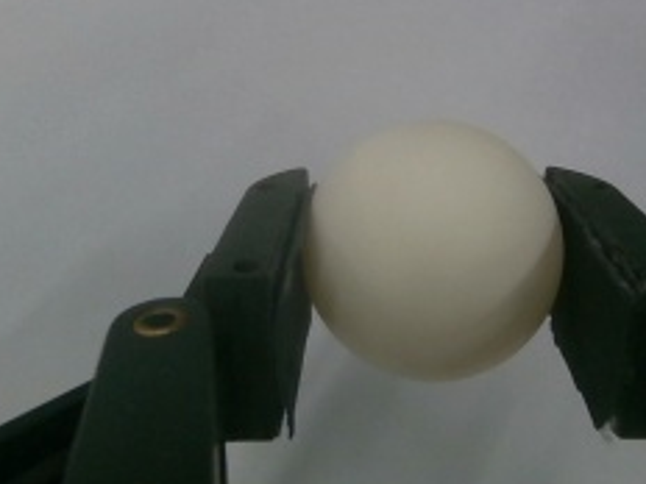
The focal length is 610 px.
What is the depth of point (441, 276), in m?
0.069
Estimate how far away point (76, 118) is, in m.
0.169
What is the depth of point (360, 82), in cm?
19.2
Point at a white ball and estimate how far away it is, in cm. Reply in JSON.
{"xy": [435, 243], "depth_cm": 7.0}
